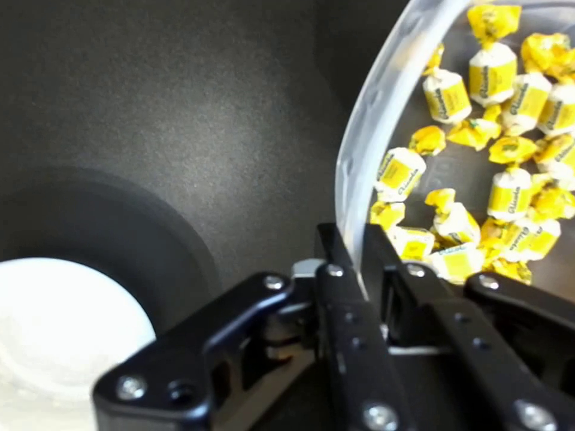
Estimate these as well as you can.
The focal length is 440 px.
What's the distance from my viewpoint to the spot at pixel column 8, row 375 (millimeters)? About 283 millimeters.
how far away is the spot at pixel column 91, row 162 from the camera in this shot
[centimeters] About 24.1 centimeters.
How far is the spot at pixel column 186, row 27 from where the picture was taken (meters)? About 0.212 meters.
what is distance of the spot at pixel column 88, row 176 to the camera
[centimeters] About 24.5 centimeters.
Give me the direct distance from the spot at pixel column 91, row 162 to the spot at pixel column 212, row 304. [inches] About 6.6 inches.
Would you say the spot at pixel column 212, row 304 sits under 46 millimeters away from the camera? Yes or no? No.
